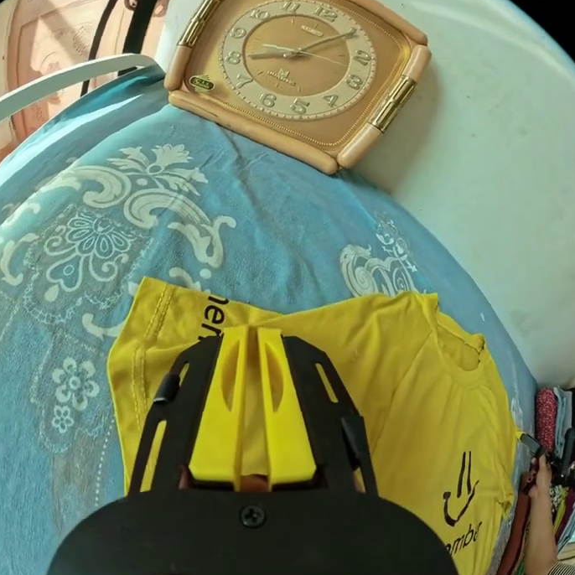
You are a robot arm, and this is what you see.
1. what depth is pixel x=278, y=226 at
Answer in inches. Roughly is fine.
14 in.
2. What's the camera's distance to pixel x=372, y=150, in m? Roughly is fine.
0.62 m.
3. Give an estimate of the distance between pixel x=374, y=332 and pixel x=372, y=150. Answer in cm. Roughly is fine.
55 cm.
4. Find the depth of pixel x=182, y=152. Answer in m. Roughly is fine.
0.37 m.
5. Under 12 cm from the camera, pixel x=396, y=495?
No.
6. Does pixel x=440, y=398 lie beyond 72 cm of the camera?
No.
